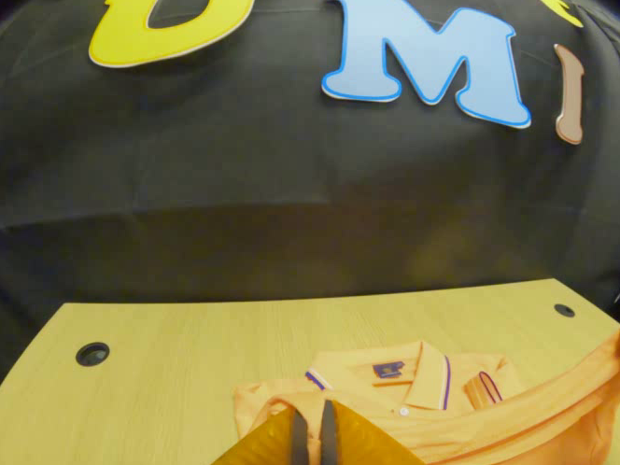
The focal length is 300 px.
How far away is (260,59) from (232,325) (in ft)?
1.56

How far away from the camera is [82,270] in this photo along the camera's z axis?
17.18 inches

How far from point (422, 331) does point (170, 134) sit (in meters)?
0.52

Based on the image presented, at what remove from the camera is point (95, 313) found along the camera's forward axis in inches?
16.22

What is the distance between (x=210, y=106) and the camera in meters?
0.41

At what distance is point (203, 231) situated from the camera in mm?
451

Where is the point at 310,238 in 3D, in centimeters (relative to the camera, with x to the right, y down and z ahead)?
(0.1, 1.1, 47.6)

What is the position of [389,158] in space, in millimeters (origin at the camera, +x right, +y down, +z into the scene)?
(124, -136, 450)

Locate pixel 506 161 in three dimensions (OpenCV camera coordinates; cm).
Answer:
(36.8, -16.9, 46.6)

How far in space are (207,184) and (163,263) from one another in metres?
0.17

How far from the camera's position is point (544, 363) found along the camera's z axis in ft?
1.01

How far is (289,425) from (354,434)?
0.03m

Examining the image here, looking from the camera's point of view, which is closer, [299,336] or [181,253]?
[299,336]

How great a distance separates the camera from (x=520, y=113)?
43.5cm

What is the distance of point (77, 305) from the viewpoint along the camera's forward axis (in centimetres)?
42.4

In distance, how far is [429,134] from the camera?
0.44 m

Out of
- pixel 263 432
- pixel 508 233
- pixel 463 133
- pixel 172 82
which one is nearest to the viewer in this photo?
pixel 263 432

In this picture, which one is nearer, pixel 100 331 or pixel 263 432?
pixel 263 432

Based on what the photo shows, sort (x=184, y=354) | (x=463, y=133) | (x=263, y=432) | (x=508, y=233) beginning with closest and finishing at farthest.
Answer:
1. (x=263, y=432)
2. (x=184, y=354)
3. (x=463, y=133)
4. (x=508, y=233)

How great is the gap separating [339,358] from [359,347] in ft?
0.14

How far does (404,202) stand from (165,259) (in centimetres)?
40.9

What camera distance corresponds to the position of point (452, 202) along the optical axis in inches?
19.02

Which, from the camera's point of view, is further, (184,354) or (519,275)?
(519,275)
